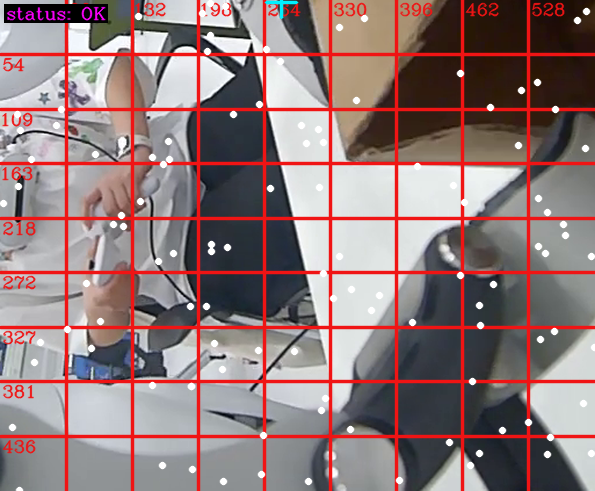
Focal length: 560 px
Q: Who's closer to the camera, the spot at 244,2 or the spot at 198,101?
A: spot at 244,2
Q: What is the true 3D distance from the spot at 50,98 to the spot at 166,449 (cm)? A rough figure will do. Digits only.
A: 68
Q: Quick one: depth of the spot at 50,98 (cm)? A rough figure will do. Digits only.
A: 91
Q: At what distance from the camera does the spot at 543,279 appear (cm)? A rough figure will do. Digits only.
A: 9
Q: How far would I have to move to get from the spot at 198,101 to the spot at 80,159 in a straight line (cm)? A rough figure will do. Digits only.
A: 23
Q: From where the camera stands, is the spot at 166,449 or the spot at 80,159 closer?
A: spot at 166,449
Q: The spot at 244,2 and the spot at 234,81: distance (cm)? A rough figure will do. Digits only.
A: 68
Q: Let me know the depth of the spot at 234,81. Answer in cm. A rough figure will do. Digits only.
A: 82
